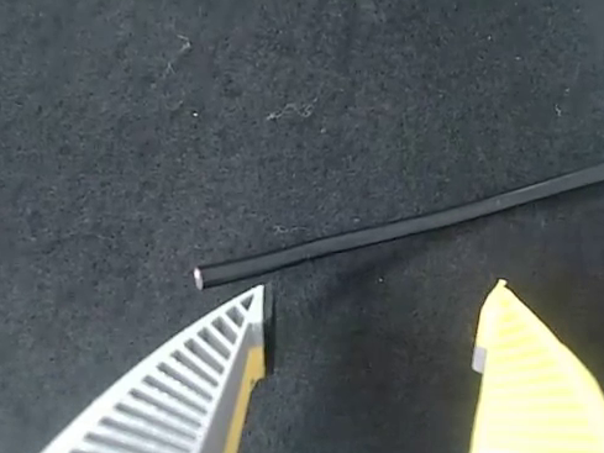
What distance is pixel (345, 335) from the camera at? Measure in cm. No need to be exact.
16 cm.
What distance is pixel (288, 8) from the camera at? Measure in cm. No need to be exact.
18 cm.
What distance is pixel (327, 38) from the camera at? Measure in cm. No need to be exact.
17 cm.
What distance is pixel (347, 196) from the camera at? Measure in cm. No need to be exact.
17 cm.
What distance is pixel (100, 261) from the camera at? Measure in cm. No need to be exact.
16 cm.
